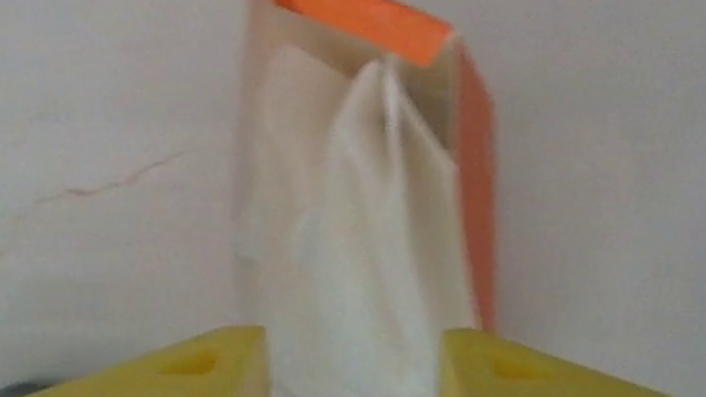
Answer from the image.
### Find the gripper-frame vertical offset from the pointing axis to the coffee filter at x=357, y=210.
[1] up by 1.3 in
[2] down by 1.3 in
[2] down by 1.3 in

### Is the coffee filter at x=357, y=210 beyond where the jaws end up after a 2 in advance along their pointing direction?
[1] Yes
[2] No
[1] Yes

